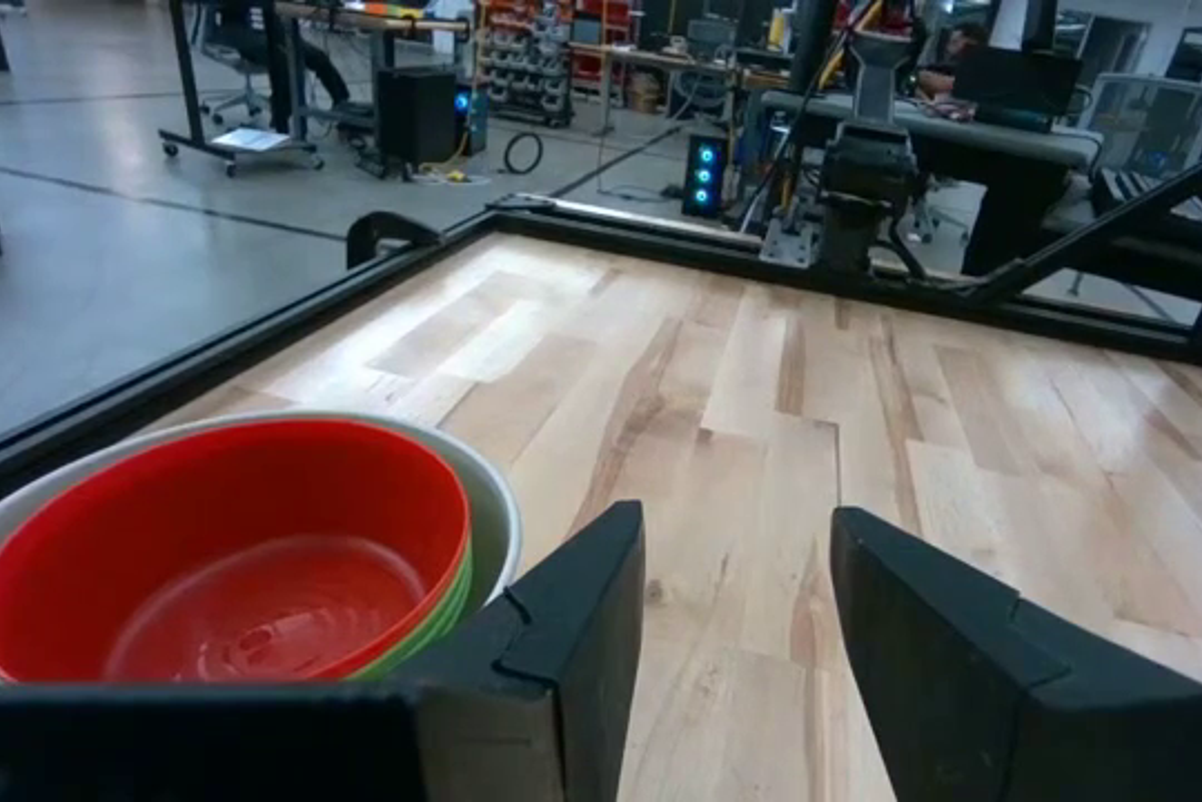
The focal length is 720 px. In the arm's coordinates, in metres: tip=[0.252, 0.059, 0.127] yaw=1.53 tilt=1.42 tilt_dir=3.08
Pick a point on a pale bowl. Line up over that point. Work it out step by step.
Pale bowl: at (501, 524)
Where the gripper would land: below the image
Error right in the image ≈ -0.055 m
Error up in the image ≈ 0.099 m
Image right, in the arm's axes = (cos(yaw), sin(yaw)) = (cos(1.53), sin(1.53)) = (0.041, 0.999)
Image up, in the arm's axes = (-sin(yaw), cos(yaw)) = (-0.999, 0.041)
Move = error right * image right + error up * image up = -0.055 * (0.041, 0.999) + 0.099 * (-0.999, 0.041) = (-0.101, -0.051) m
New position = tip + move = (0.252, 0.059) + (-0.101, -0.051) = (0.151, 0.008) m
Distance to move = sqrt((-0.101)^2 + (-0.051)^2) = 0.113 m
Lined up before moving (within 0.02 m)? 0.113 >= 0.02, so no
